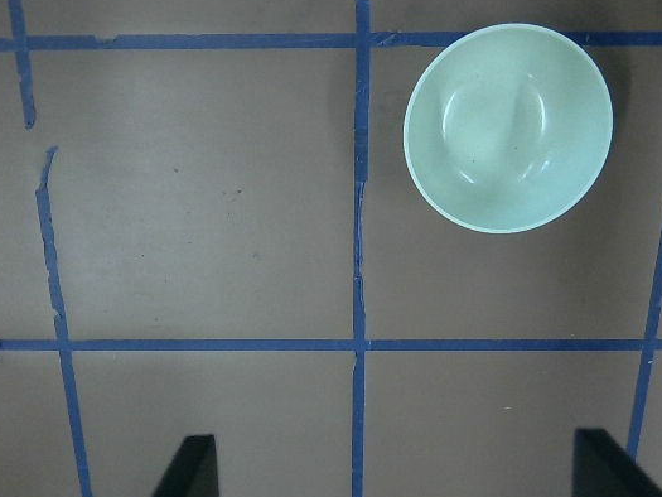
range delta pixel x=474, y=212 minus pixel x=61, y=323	-8.6 centimeters
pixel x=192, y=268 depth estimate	47.3 centimeters
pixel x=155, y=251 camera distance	47.0 centimeters
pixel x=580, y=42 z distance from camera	40.8 centimeters
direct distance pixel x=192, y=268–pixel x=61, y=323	12.3 centimeters
